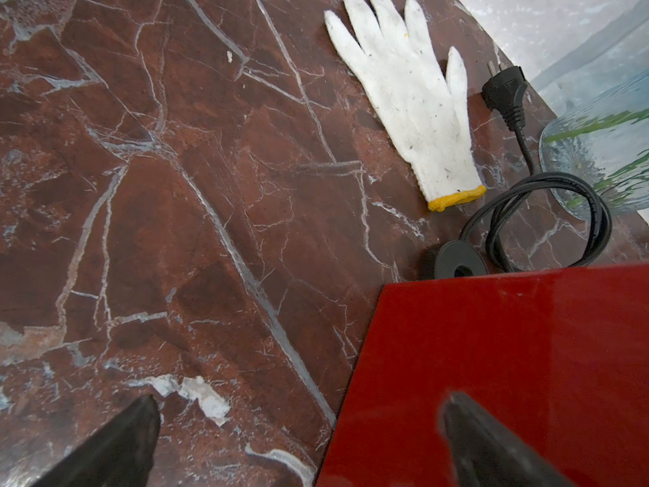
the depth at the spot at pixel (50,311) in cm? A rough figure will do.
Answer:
The spot at pixel (50,311) appears at a camera distance of 13cm.
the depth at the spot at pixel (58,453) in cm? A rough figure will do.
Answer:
The spot at pixel (58,453) appears at a camera distance of 12cm.
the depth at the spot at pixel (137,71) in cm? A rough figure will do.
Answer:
The spot at pixel (137,71) appears at a camera distance of 17cm.
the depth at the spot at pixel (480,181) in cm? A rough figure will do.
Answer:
The spot at pixel (480,181) appears at a camera distance of 29cm.
